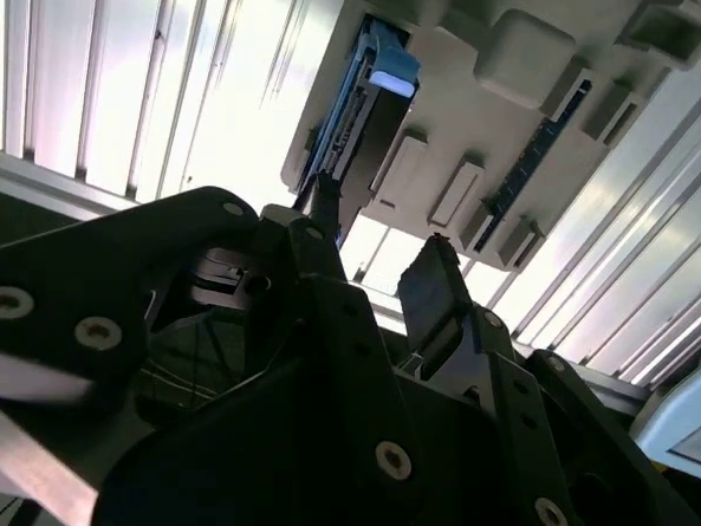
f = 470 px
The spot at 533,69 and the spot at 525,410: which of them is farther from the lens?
the spot at 533,69
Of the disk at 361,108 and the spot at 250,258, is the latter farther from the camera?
no
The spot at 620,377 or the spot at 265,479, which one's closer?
the spot at 265,479
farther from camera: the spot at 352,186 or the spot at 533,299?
the spot at 533,299
